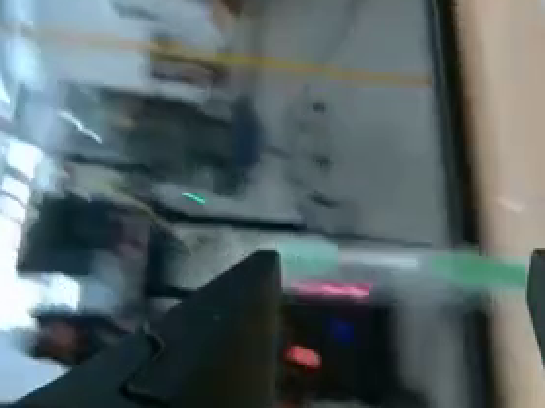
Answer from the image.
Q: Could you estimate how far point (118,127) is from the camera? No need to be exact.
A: 3.9 m.
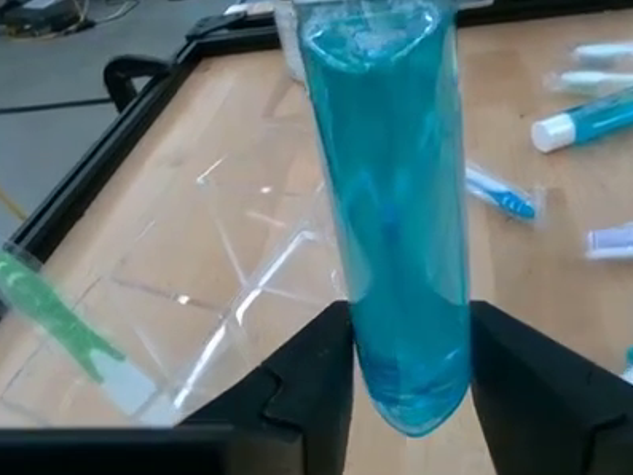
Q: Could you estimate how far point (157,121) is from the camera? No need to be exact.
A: 0.5 m.
